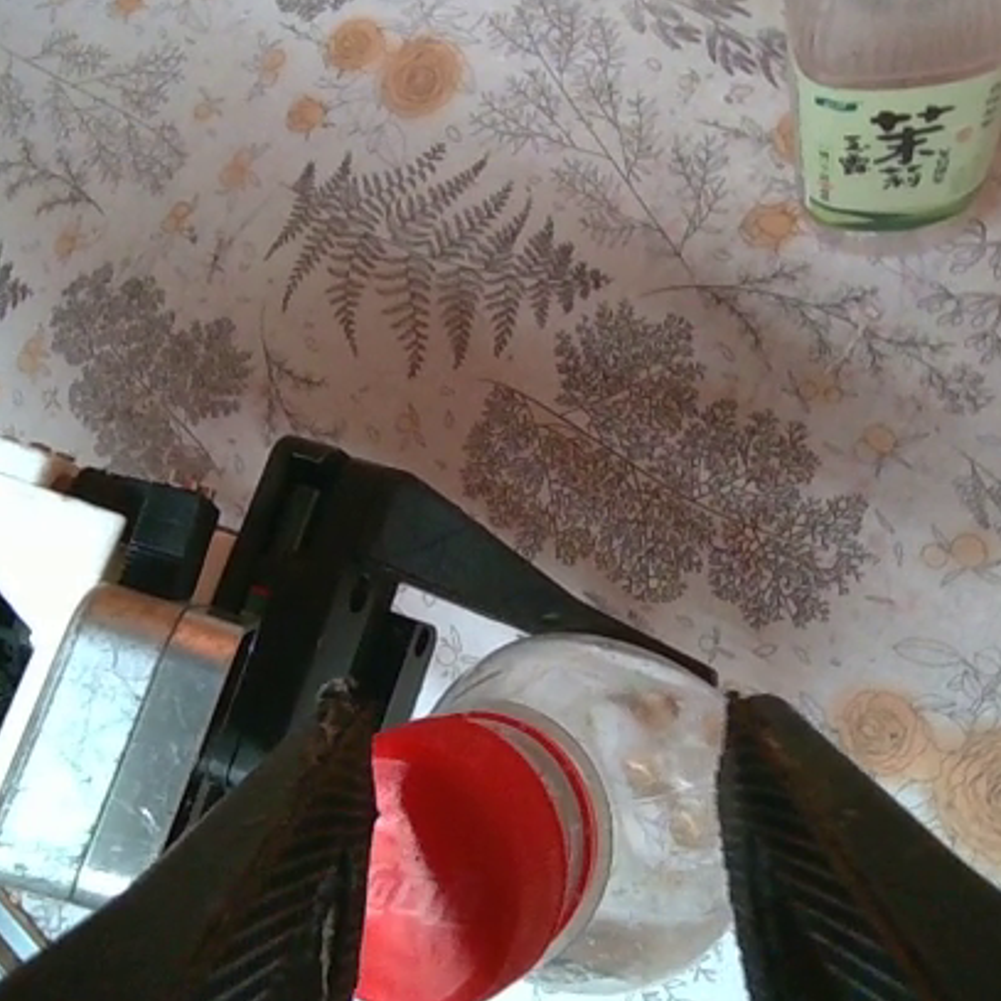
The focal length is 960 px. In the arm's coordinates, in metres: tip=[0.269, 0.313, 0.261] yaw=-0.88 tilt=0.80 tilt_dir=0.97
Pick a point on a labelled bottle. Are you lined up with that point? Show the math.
Labelled bottle: at (911, 25)
Going straight down, the gripper lands at: (654, 732)
Gap right in the picture ≈ 0.061 m
Gap up in the picture ≈ 0.160 m
Picture right, in the arm's axes = (cos(yaw), sin(yaw)) = (cos(-0.88), sin(-0.88)) = (0.637, -0.771)
Picture up, in the arm's axes = (-sin(yaw), cos(yaw)) = (0.771, 0.637)
Move = gap right * picture right + gap up * picture up = 0.061 * (0.637, -0.771) + 0.160 * (0.771, 0.637) = (0.162, 0.055) m
Goal = tip + move = (0.269, 0.313) + (0.162, 0.055) = (0.431, 0.368) m
Length of the move = sqrt(0.162^2 + 0.055^2) = 0.171 m
Lined up (within 0.02 m)? 0.171 >= 0.02, so no
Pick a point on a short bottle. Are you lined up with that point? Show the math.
Short bottle: at (652, 775)
Going straight down, the gripper lands at: (654, 732)
Gap right in the picture ≈ -0.001 m
Gap up in the picture ≈ -0.006 m
Picture right, in the arm's axes = (cos(yaw), sin(yaw)) = (cos(-0.88), sin(-0.88)) = (0.637, -0.771)
Picture up, in the arm's axes = (-sin(yaw), cos(yaw)) = (0.771, 0.637)
Move = gap right * picture right + gap up * picture up = -0.001 * (0.637, -0.771) + (-0.006) * (0.771, 0.637) = (-0.005, -0.003) m
Goal = tip + move = (0.269, 0.313) + (-0.005, -0.003) = (0.264, 0.310) m
Length of the move = sqrt((-0.005)^2 + (-0.003)^2) = 0.006 m
Lined up (within 0.02 m)? 0.006 < 0.02, so yes
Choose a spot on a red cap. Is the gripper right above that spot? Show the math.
Red cap: at (475, 852)
Going straight down, the gripper lands at: (654, 732)
Gap right in the picture ≈ -0.010 m
Gap up in the picture ≈ -0.011 m
Picture right, in the arm's axes = (cos(yaw), sin(yaw)) = (cos(-0.88), sin(-0.88)) = (0.637, -0.771)
Picture up, in the arm's axes = (-sin(yaw), cos(yaw)) = (0.771, 0.637)
Move = gap right * picture right + gap up * picture up = -0.010 * (0.637, -0.771) + (-0.011) * (0.771, 0.637) = (-0.015, 0.001) m
Goal = tip + move = (0.269, 0.313) + (-0.015, 0.001) = (0.254, 0.314) m
Length of the move = sqrt((-0.015)^2 + 0.001^2) = 0.015 m
Lined up (within 0.02 m)? 0.015 < 0.02, so yes
